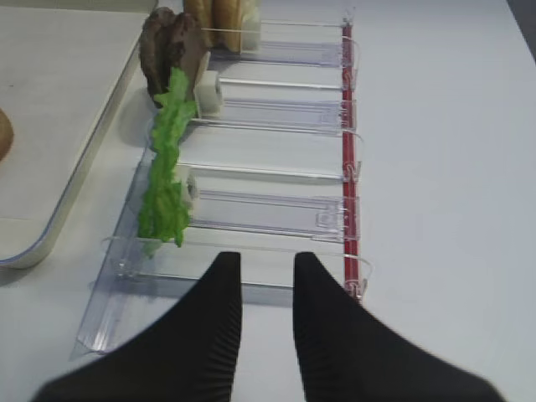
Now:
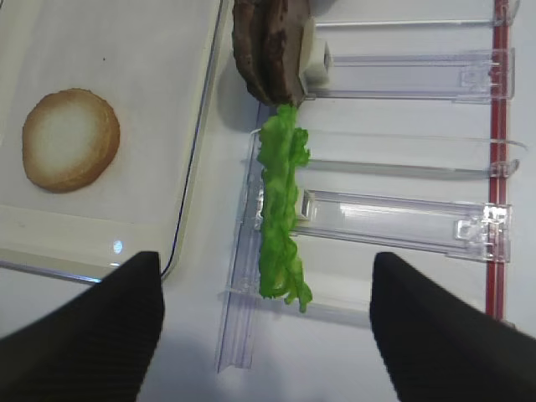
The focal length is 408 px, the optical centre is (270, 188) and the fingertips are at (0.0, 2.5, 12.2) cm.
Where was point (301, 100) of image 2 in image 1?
[195, 123]
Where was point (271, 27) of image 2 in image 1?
[173, 38]
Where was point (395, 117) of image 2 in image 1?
[272, 141]
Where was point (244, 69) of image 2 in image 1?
[147, 66]
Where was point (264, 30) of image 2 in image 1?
[167, 41]
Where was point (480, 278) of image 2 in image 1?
[339, 256]
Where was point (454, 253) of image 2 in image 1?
[317, 237]
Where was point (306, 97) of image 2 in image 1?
[199, 123]
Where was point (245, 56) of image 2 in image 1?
[149, 55]
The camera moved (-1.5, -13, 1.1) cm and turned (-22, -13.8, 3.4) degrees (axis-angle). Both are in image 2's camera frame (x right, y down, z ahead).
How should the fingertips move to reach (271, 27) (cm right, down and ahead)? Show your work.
Same point in image 1: (173, 38)
Lens distortion: small
Corrected for the turn = (173, 38) rotated by (22, 13.8, -3.4) degrees = (247, -166)
Parallax in y = -166 - 27 = -193 px
Pixels from centre = -166 - 188 = -354 px
Depth = (focal length × move down - pixels from centre × move ahead) / parallax = (408 × (-13) - (-354) × 1.1) / (-193) = (-5304 - (-389.4)) / (-193) = -4914.6 / (-193) = 25.5 cm
Right of the camera = (x - centre x) × depth / focal length = (271 - 270) × 25.5 / 408 = 0.1 cm
Down from the camera = (y - centre y) × depth / focal length = (27 - 188) × 25.5 / 408 = -10.1 cm
From the fingertips = (right, down, depth) - fingertips = (0.1, -10.1, 25.5) - (0.0, 2.5, 12.2) = (0.1, -12.6, 13.3) cm
Would closing now pinch that exact spot? no
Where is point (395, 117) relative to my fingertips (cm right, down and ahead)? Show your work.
Same point in image 1: (272, 141)
Lens distortion: small
Corrected for the turn = (272, 141) rotated by (22, 13.8, -3.4) degrees = (372, -43)
Parallax in y = -43 - 117 = -160 px
Pixels from centre = -43 - 188 = -231 px
Depth = (focal length × move down - pixels from centre × move ahead) / parallax = (408 × (-13) - (-231) × 1.1) / (-160) = (-5304 - (-254.1)) / (-160) = -5049.9 / (-160) = 31.6 cm
Right of the camera = (x - centre x) × depth / focal length = (395 - 270) × 31.6 / 408 = 9.7 cm
Down from the camera = (y - centre y) × depth / focal length = (117 - 188) × 31.6 / 408 = -5.5 cm
From the fingertips = (right, down, depth) - fingertips = (9.7, -5.5, 31.6) - (0.0, 2.5, 12.2) = (9.7, -8.0, 19.4) cm
Would closing now pinch that exact spot? no
